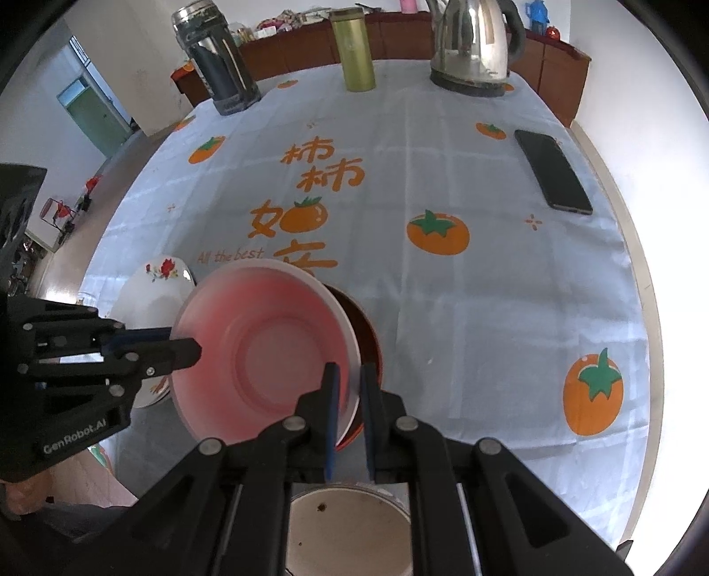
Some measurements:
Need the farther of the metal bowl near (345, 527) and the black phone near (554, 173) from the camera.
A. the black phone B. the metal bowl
A.
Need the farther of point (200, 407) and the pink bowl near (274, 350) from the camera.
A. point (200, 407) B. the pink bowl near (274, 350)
B.
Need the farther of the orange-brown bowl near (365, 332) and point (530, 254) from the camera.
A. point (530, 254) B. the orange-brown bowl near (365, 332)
A.
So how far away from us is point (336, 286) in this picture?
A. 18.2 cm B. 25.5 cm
B.
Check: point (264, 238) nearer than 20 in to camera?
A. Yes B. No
A.
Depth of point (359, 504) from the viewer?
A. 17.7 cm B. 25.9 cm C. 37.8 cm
A.
